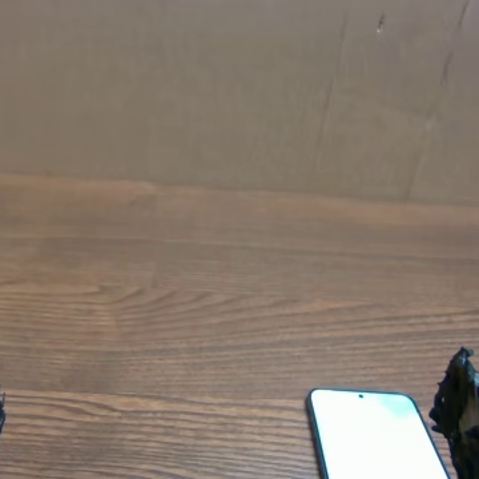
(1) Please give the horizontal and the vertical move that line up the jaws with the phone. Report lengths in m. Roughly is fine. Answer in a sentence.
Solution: Correction is 0.11 meters to the right and 0.16 meters down.
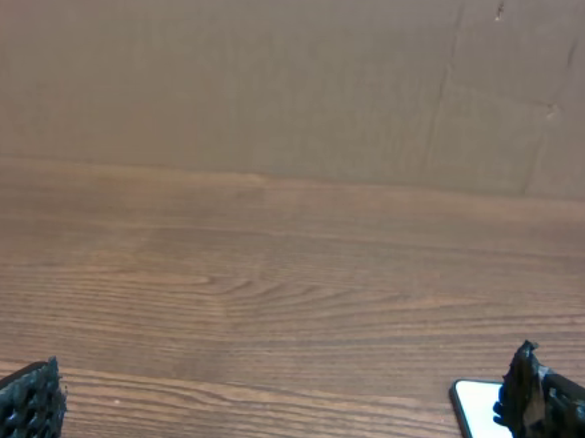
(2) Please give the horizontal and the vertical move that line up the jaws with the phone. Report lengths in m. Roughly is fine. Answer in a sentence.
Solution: Correction is 0.14 meters to the right and 0.16 meters down.
